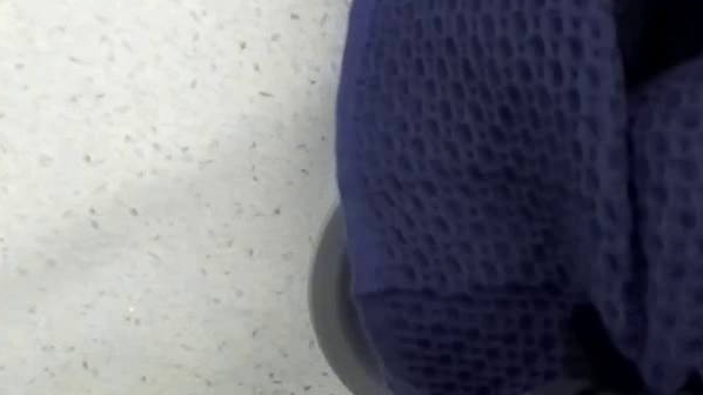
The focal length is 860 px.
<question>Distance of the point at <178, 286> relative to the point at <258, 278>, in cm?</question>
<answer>about 2.7 cm</answer>
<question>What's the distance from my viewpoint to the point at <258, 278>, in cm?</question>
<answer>about 30.0 cm</answer>
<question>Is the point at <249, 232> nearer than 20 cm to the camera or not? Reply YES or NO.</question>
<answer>NO</answer>
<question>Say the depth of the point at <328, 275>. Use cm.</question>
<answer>about 28.0 cm</answer>
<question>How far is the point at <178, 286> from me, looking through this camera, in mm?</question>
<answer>about 301 mm</answer>
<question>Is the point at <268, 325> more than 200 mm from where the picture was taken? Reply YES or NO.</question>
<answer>YES</answer>
